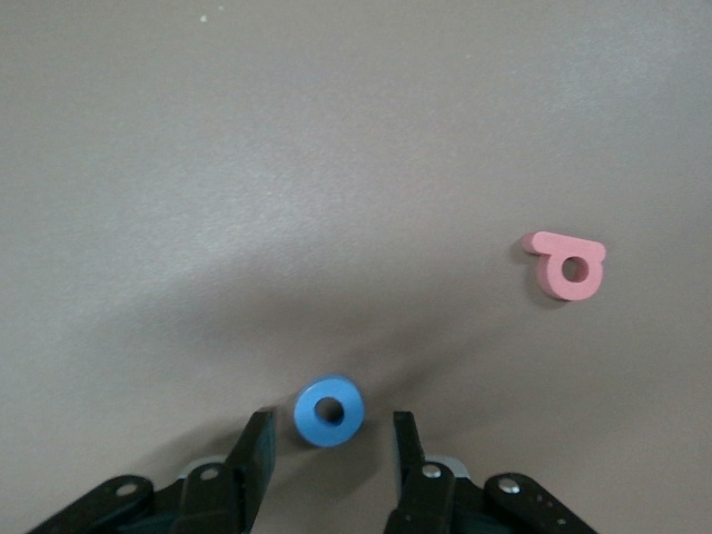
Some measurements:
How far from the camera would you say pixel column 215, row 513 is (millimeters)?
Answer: 92 mm
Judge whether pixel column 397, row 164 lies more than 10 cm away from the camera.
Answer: yes
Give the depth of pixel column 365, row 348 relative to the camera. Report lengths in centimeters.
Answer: 16.4 cm
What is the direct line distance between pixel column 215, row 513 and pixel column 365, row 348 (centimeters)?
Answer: 8.2 cm
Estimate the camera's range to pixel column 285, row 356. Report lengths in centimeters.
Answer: 15.9 cm
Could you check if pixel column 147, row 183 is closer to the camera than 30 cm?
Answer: yes
